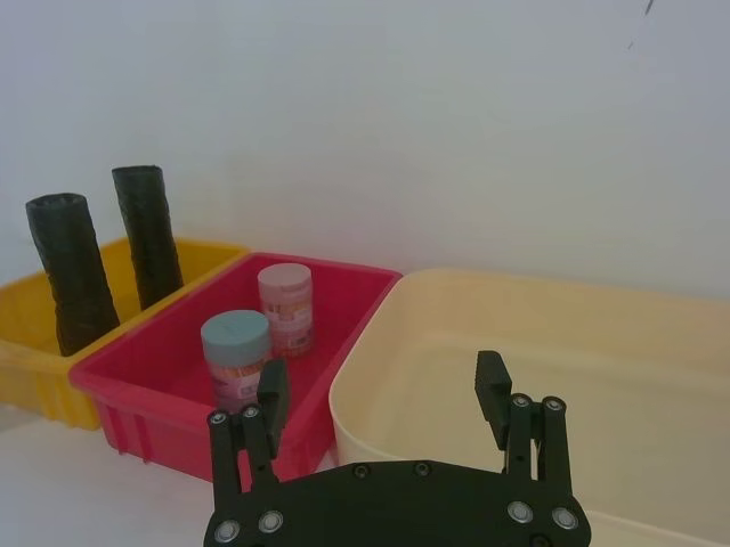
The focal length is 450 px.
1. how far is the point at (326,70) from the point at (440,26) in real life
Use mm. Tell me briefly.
Just about 122 millimeters.
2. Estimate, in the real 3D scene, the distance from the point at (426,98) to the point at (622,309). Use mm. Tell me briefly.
roughly 263 millimeters
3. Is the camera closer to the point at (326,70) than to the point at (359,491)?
no
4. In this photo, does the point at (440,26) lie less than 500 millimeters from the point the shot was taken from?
yes
